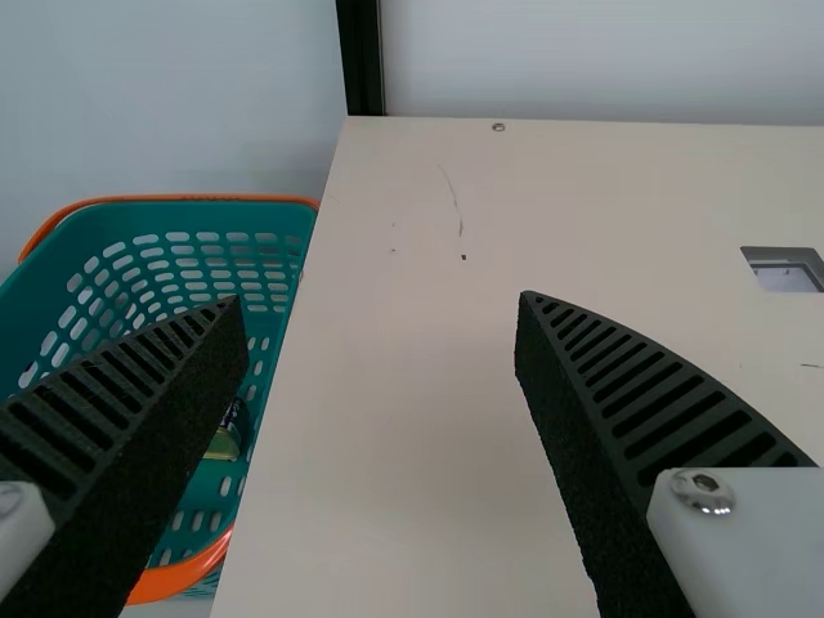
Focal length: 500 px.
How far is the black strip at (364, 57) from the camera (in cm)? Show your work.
True size ≈ 4.1 cm
Edge pixels: (342, 59), (382, 56)
Size in the image = √((382 - 342)² + (59 - 56)²) = 40 px
Distance from the camera = focal length × true size / size in the image = 500 × 4.1 / 40 = 51.2 cm
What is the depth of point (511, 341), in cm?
35.2
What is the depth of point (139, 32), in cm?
55.3
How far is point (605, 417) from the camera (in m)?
0.089
